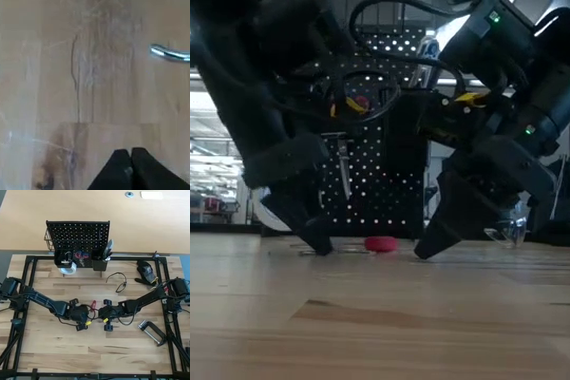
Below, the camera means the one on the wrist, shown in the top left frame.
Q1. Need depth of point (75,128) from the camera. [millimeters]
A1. 115

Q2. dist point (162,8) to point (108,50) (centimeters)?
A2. 2.9

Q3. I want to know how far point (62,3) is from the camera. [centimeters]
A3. 13.4

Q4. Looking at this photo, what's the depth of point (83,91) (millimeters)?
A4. 120

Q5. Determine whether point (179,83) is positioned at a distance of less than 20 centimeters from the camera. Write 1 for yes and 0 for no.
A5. 1

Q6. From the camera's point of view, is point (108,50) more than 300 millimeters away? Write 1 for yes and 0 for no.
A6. 0

